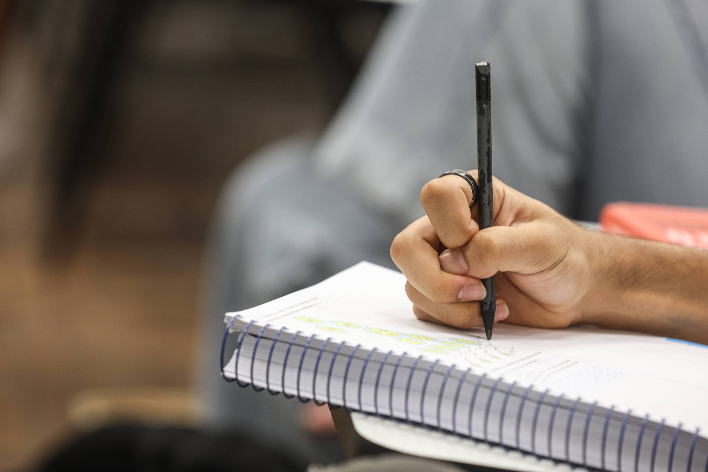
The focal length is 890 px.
In reality, the black pencil is 0.007 m wide.
The real-world length of the black pencil comes to approximately 0.145 m.
From the viewpoint of this photo, the blue spiral binding seen at (456, 402) is 0.426 m away.
In this image, the depth of the black pencil is roughly 0.471 m.
